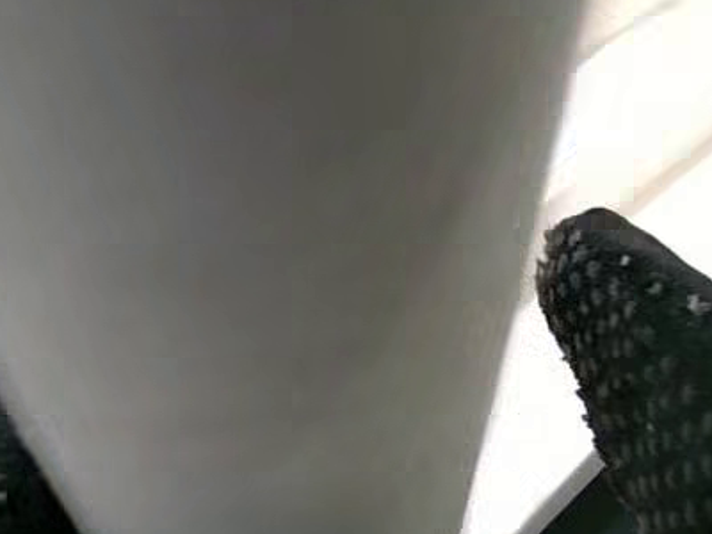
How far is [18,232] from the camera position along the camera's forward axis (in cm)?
5.2

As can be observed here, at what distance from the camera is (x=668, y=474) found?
7.3 cm

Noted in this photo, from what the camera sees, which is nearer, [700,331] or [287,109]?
[287,109]

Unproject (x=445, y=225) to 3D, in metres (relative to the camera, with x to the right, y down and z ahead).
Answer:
(0.008, -0.004, 0.063)

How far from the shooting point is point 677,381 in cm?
7.4

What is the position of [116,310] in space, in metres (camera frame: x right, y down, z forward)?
(-0.018, 0.003, 0.054)

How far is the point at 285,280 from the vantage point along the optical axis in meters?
0.05

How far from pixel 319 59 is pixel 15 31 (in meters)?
0.02

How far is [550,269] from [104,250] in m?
0.06

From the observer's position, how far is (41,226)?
51mm

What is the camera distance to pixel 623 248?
0.288 feet

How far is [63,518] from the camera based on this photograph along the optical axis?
63 millimetres

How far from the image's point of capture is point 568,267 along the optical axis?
93 millimetres

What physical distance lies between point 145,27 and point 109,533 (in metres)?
0.05

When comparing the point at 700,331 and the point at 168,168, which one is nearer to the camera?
the point at 168,168

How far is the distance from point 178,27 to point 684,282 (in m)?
0.06

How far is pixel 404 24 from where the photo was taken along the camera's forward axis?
4.9 centimetres

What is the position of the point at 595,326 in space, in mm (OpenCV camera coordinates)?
(27, 7, 87)

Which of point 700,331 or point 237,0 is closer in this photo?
point 237,0
